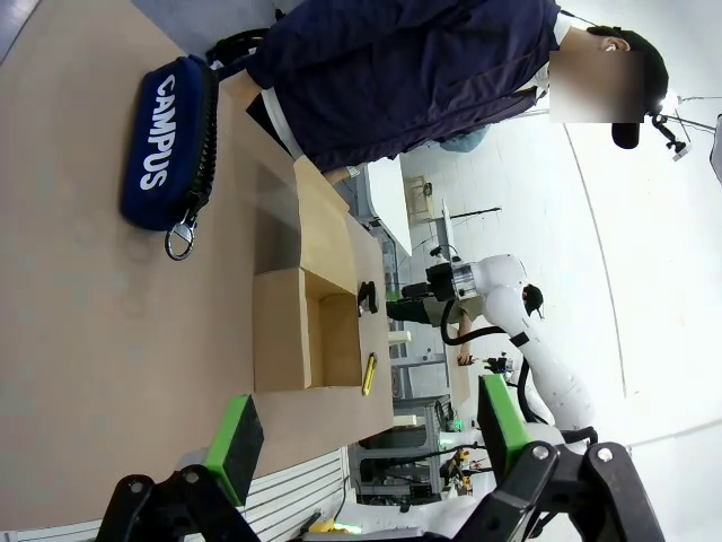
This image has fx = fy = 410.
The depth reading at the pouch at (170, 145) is 15.5in.
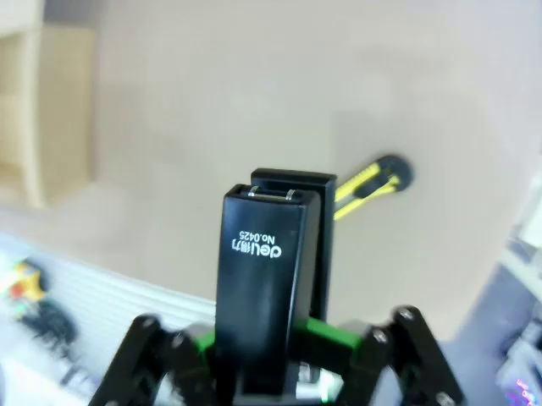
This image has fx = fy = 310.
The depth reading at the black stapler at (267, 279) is 3.5in.
